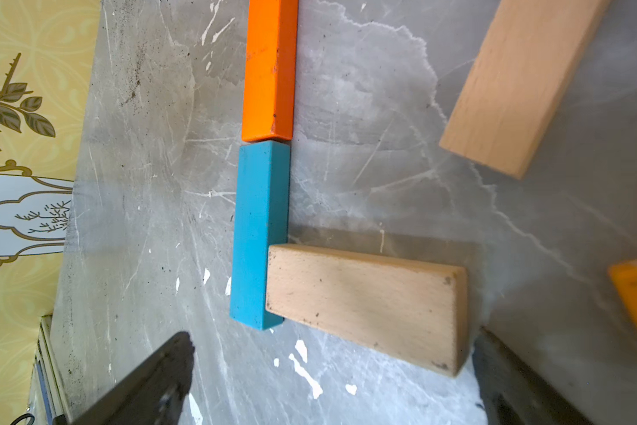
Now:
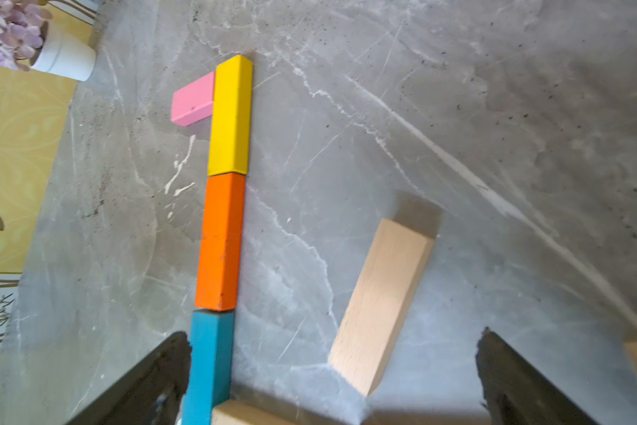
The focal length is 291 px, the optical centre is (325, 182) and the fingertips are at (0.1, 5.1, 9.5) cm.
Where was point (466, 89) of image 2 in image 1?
out of view
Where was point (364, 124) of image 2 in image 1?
out of view
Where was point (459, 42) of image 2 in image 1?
out of view
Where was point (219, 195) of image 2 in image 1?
[266, 0]
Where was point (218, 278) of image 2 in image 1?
[270, 97]
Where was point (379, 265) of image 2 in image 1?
out of view
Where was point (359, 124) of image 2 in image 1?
out of view
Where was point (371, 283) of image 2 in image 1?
[525, 3]
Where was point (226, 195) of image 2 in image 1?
out of view
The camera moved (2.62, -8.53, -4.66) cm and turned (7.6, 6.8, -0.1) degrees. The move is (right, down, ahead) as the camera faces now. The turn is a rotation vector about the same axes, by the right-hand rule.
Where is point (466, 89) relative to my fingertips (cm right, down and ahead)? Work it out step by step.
Same point in image 1: out of view, so can't triangulate
Depth by eye ~ 15.6 cm
Right of the camera ~ 7.5 cm
Down from the camera ~ -4.6 cm
Offset = (right, down, depth) - fingertips = (7.5, -4.6, 15.6) - (0.1, 5.1, 9.5) = (7.4, -9.7, 6.1) cm
Between the fingers? no
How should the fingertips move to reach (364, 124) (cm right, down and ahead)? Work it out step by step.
Same point in image 1: out of view, so can't triangulate
Depth by eye ~ 18.3 cm
Right of the camera ~ 2.4 cm
Down from the camera ~ -3.4 cm
Offset = (right, down, depth) - fingertips = (2.4, -3.4, 18.3) - (0.1, 5.1, 9.5) = (2.3, -8.5, 8.8) cm
Between the fingers? no
